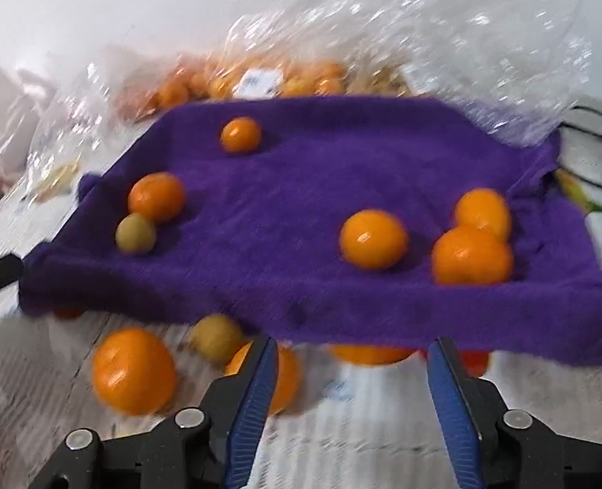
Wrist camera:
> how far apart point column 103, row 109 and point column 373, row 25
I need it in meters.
0.316 meters
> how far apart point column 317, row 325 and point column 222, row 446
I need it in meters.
0.112 meters
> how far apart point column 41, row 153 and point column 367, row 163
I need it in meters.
0.360 meters
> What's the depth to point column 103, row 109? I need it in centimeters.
38.2 centimeters
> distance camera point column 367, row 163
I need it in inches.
11.3 inches
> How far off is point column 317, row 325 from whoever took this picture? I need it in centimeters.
18.1 centimeters
